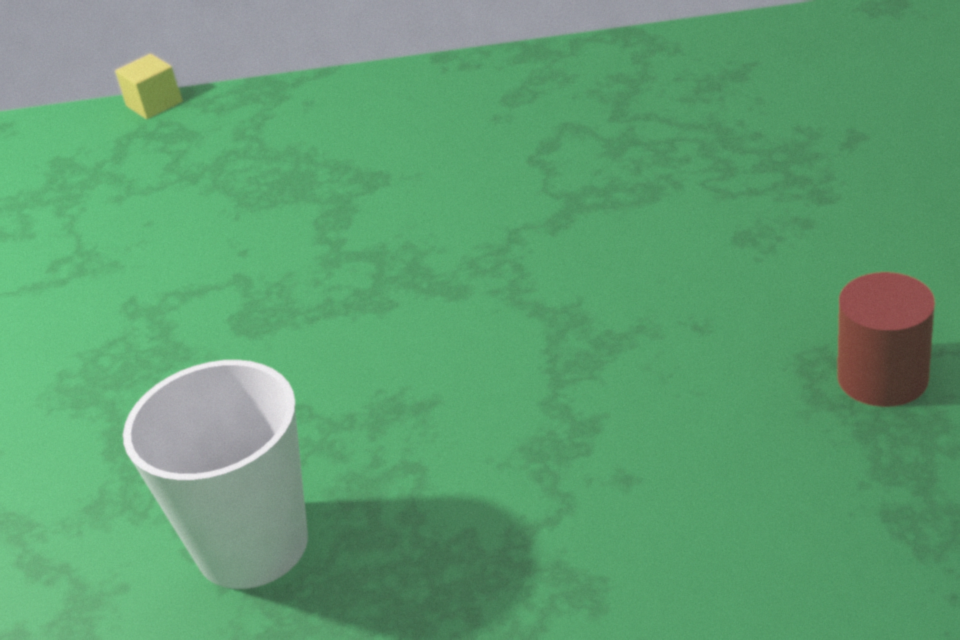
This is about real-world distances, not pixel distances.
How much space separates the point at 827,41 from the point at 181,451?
517 mm

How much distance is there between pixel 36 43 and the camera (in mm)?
2989

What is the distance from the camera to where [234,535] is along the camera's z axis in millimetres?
628

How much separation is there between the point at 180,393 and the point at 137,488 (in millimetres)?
86

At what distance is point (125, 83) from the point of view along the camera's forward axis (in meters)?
0.990

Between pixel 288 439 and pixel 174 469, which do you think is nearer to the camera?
pixel 288 439

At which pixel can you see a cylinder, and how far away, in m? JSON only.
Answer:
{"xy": [885, 338], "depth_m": 0.666}

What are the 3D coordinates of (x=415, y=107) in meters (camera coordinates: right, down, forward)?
(-0.042, -0.137, 0.959)

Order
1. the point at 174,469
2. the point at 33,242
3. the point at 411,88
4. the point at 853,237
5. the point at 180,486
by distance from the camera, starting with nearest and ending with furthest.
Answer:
1. the point at 180,486
2. the point at 174,469
3. the point at 853,237
4. the point at 33,242
5. the point at 411,88

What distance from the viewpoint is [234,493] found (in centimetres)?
61.0

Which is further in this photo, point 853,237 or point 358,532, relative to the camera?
point 853,237

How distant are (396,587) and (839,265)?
11.68 inches

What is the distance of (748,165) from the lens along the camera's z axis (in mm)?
858

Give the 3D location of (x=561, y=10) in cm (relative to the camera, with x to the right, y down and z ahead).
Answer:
(15.3, -58.2, 280.2)

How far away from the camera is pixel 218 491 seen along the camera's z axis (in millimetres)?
606

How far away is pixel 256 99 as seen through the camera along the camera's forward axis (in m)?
0.994

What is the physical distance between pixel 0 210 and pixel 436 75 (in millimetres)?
292

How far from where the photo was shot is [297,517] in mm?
651
